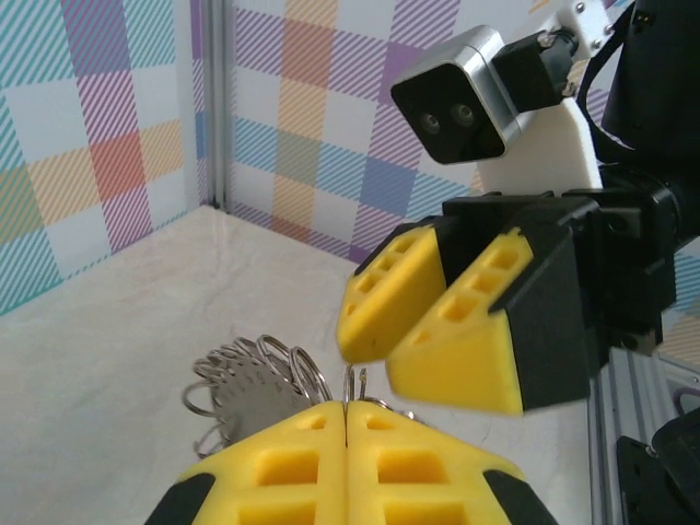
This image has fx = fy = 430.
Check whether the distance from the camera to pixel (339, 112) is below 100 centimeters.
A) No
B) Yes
B
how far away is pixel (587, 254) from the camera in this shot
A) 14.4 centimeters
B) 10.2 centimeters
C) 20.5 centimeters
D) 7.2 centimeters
A
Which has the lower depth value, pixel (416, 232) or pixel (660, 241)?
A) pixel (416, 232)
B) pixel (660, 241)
B
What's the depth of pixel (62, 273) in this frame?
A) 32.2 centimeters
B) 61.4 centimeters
B
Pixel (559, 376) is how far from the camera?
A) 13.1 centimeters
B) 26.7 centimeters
A
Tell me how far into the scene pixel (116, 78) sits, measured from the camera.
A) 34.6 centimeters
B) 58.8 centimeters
B
